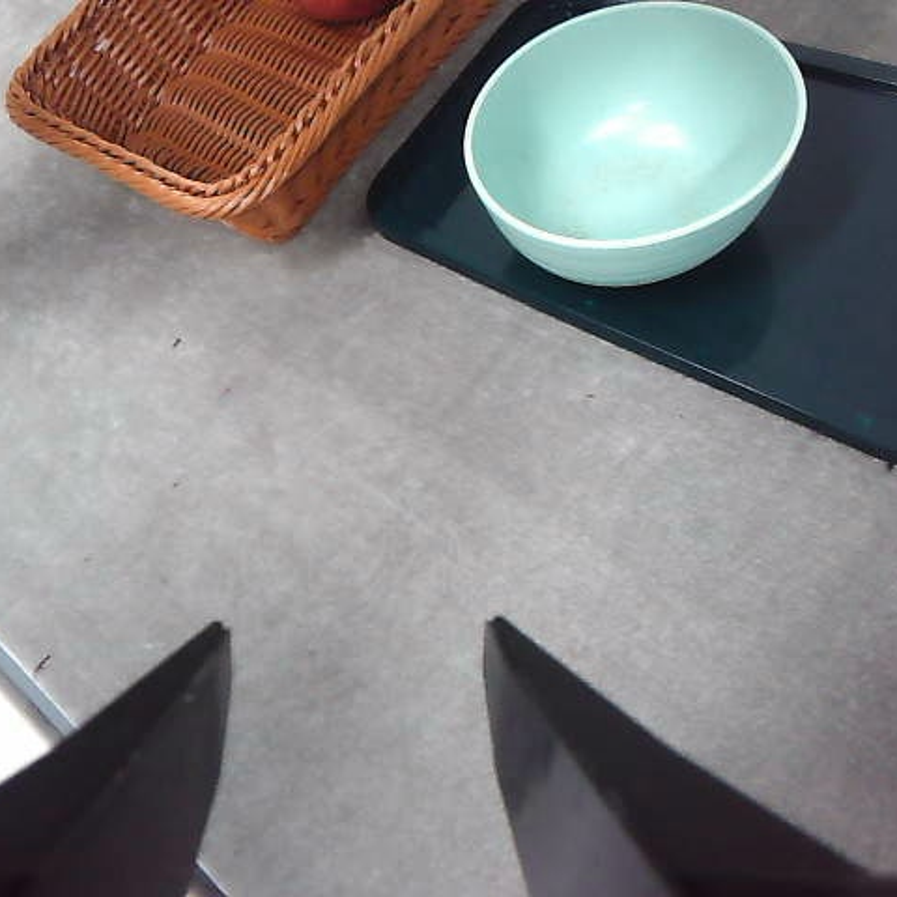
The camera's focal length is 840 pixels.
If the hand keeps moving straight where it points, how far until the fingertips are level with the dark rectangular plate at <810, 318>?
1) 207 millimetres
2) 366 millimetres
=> 1) 207 millimetres
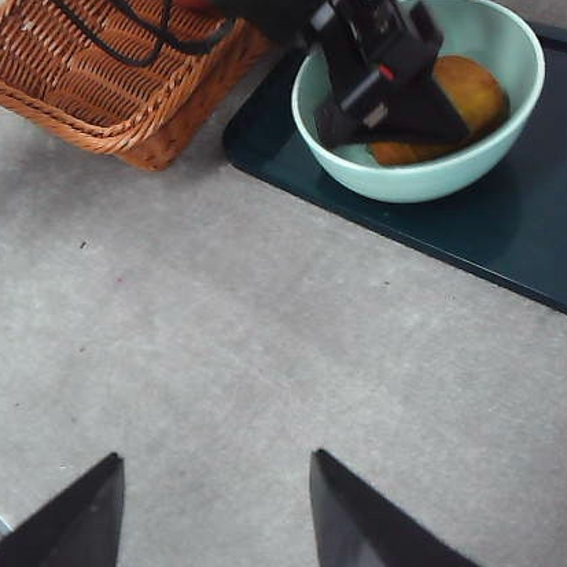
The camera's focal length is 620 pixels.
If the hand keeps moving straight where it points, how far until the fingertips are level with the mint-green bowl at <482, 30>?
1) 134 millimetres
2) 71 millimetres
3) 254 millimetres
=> 3) 254 millimetres
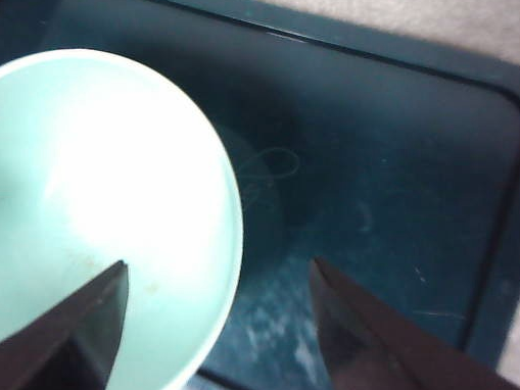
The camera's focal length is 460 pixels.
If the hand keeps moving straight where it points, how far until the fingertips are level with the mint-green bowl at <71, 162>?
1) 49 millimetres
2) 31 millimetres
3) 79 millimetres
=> 3) 79 millimetres
